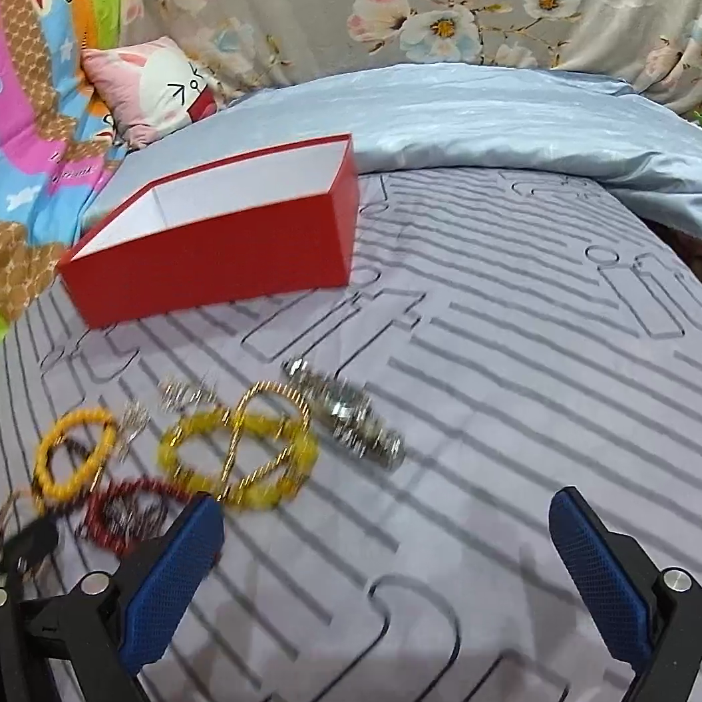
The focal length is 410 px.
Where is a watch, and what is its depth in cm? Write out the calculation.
Location: (348, 416)
Edges: (325, 427), (366, 395)
Apparent size = sqrt((366 - 325)^2 + (427 - 395)^2) = 52 px
Physical size ≈ 2.5 cm
Depth = focal length * physical size / apparent size = 410 * 2.5 / 52 = 19.7 cm
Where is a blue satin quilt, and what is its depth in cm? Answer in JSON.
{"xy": [518, 128], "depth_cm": 43.8}
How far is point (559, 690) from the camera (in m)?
0.099
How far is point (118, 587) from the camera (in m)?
0.064
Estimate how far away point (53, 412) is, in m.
0.216
